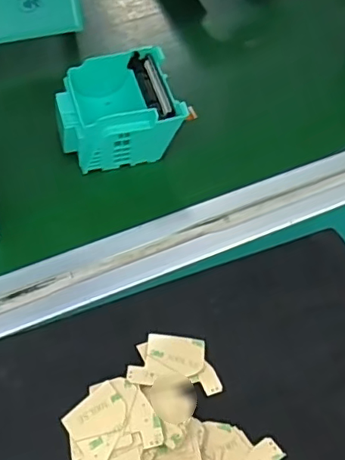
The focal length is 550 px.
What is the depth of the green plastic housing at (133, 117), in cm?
37.8
